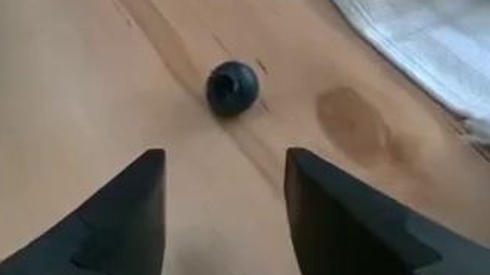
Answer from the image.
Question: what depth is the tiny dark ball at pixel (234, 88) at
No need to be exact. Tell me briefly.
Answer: Looks like 14 centimeters.

